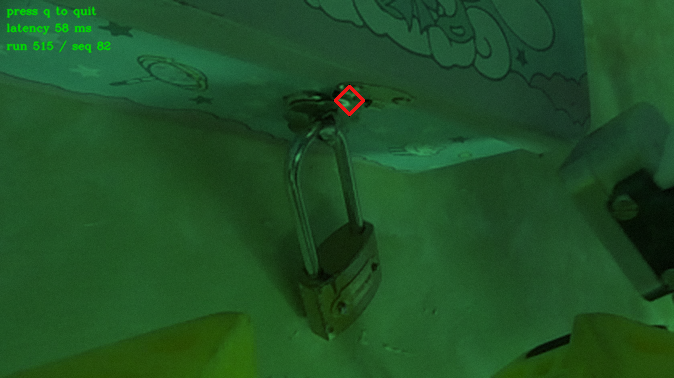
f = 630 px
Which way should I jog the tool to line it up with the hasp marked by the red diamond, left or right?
Left
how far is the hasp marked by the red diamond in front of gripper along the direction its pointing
About 71 millimeters
